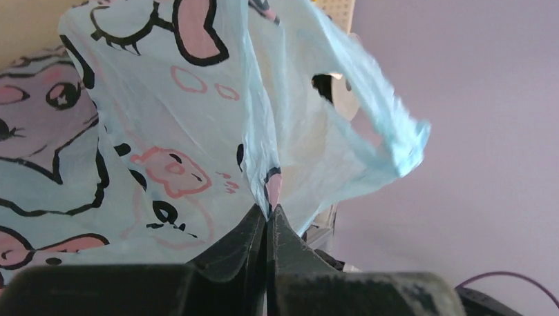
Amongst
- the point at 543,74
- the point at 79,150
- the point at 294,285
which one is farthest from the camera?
the point at 543,74

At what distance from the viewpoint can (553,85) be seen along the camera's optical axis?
0.603 meters

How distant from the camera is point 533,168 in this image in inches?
24.97

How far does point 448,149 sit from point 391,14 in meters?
0.375

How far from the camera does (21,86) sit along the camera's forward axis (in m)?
0.239

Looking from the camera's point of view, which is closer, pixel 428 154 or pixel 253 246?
pixel 253 246

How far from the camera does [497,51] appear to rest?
64.7cm

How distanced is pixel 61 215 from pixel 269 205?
0.209 m

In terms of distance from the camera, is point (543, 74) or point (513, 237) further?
point (513, 237)

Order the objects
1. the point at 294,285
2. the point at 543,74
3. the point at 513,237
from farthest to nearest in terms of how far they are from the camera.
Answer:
1. the point at 513,237
2. the point at 543,74
3. the point at 294,285

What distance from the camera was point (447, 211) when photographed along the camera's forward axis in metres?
0.737

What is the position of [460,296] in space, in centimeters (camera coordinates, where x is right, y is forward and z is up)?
(31.2, 50.0, -23.8)

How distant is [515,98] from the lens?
63.8cm

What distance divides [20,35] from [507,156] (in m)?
0.842

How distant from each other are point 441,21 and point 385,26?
5.22 inches

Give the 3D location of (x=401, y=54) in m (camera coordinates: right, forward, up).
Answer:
(0.316, 0.757, 0.269)

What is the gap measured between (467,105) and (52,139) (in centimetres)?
78.1

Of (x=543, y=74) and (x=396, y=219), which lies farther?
(x=396, y=219)

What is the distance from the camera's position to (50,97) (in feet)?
0.812

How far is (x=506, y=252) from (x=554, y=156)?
0.239m

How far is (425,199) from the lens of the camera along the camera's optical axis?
2.497ft

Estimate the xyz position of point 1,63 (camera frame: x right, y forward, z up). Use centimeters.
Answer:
(-21.9, 23.6, 7.5)

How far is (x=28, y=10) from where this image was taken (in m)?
0.244
